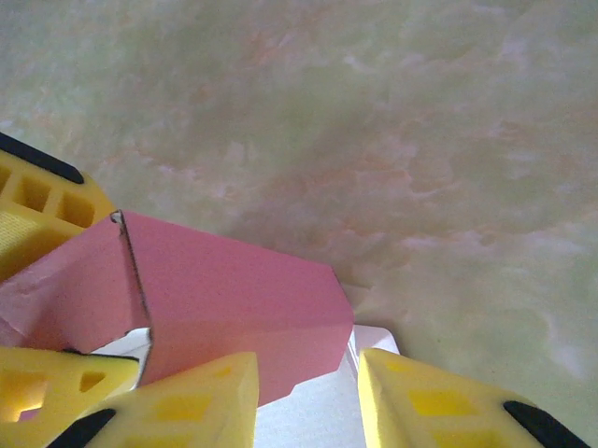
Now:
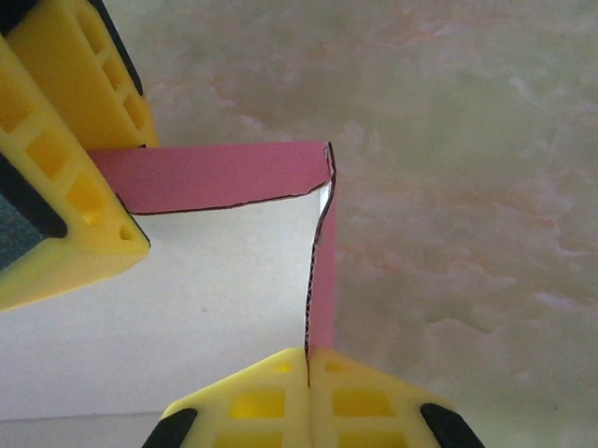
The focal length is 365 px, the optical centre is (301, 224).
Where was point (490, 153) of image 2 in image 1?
[340, 129]
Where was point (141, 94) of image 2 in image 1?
moved
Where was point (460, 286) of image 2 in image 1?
[339, 252]
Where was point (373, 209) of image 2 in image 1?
[261, 209]
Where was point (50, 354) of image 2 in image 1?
hidden
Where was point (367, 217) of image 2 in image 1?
[258, 216]
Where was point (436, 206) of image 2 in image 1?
[308, 190]
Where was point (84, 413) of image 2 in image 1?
hidden
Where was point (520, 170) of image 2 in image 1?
[368, 134]
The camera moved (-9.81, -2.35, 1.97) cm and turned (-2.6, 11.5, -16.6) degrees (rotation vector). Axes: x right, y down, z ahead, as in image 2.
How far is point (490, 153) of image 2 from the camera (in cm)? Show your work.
Same point in image 1: (340, 129)
Lens distortion: small
Without the rotation = (340, 129) rotated by (2.6, -11.5, 16.6) degrees = (296, 117)
Disparity in x = 296 − 490 = -194 px
Pixels from centre = 296 − 301 = -5 px
Depth = (focal length × move right − pixels from centre × move ahead) ÷ disparity = (365 × (-9.81) − (-5) × 1.97) ÷ (-194) = (-3580.65 − (-9.85)) ÷ (-194) = -3570.8 ÷ (-194) = 18.4 cm
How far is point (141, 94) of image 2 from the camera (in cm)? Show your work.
Same point in image 1: it moved, so can't triangulate
Estimated depth ≈ 11.7 cm
